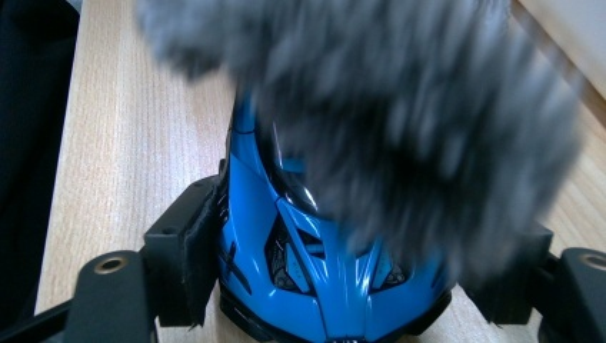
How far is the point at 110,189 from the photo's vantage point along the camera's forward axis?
120 millimetres

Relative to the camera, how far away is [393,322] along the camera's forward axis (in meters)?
0.067

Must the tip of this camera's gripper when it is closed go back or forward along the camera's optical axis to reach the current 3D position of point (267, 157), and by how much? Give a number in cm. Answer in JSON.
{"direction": "back", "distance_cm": 3.8}

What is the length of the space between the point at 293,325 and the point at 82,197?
10.0 centimetres

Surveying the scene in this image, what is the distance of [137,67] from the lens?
0.504 ft

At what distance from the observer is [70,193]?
0.119 metres

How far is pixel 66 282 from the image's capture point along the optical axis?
10.3 cm

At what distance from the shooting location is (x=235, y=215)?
0.073 meters

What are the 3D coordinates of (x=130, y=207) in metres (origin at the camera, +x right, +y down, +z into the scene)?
(-0.064, 0.014, 0.116)

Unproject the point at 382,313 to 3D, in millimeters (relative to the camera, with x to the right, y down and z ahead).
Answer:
(17, 31, 67)

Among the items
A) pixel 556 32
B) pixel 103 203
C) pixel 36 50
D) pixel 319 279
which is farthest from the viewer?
pixel 36 50

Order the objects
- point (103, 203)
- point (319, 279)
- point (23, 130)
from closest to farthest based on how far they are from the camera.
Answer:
point (319, 279) < point (103, 203) < point (23, 130)

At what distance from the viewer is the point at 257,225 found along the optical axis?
0.237ft

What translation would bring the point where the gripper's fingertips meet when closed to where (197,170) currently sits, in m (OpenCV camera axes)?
(-0.051, -0.007, 0.012)

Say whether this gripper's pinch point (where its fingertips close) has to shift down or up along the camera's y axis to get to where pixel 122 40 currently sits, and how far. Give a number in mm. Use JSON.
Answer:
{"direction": "up", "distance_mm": 76}

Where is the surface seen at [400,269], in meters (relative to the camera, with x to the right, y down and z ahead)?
(0.022, 0.022, 0.070)

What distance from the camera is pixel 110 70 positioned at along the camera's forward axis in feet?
0.501

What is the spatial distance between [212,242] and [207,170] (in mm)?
53

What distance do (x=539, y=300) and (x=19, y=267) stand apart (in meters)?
0.219

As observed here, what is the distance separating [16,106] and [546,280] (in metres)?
0.254

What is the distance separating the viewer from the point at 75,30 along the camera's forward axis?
25.0 centimetres

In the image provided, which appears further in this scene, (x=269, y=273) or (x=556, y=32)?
(x=556, y=32)

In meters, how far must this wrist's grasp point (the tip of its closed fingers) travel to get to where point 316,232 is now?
0.043

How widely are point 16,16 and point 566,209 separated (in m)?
0.335

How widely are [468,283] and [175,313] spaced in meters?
0.068

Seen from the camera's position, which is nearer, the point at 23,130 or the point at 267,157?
the point at 267,157

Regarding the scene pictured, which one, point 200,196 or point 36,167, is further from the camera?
point 36,167
